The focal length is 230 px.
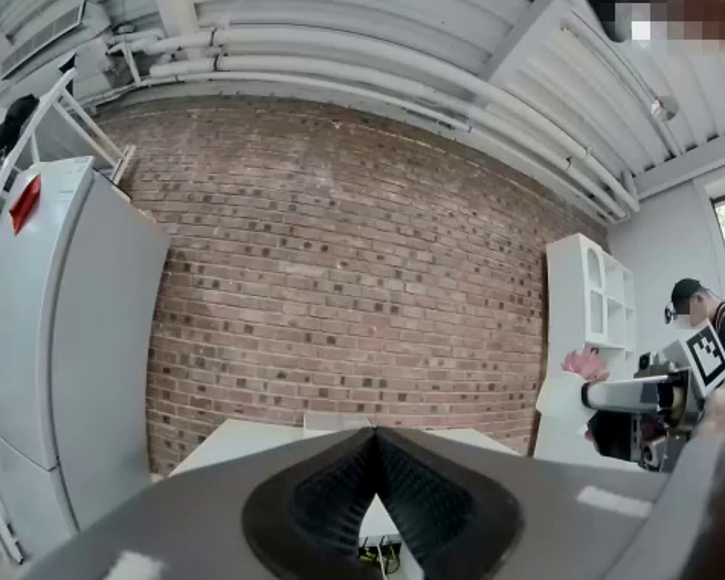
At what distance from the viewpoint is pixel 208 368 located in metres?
0.879

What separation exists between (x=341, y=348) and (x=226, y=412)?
59.2 cm

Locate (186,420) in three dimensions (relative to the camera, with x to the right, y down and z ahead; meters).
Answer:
(-0.805, 0.558, 0.807)

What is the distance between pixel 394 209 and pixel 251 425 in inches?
49.33

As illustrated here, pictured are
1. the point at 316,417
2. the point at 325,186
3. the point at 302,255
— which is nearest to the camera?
the point at 316,417

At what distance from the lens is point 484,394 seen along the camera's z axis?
1.112 m

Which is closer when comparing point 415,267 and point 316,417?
point 316,417

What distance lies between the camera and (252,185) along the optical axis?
1.089 meters

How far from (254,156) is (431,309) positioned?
1243mm

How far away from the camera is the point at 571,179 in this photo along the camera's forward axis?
1526 mm

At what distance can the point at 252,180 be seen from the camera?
1094mm

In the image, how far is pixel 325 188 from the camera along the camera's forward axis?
3.821 feet

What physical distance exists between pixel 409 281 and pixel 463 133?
1.245 m

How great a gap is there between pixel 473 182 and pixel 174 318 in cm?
188.7

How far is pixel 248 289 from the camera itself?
98.4 centimetres

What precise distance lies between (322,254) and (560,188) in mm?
2240

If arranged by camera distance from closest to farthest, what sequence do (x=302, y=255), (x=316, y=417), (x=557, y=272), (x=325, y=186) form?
(x=316, y=417) → (x=302, y=255) → (x=325, y=186) → (x=557, y=272)

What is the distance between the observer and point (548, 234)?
152.0 cm

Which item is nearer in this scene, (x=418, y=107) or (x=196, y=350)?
(x=196, y=350)

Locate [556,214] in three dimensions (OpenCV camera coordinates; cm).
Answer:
(167.8, -71.9, 161.9)

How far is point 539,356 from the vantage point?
1.256 m

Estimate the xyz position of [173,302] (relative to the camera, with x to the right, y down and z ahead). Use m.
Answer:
(-0.864, 0.037, 0.903)
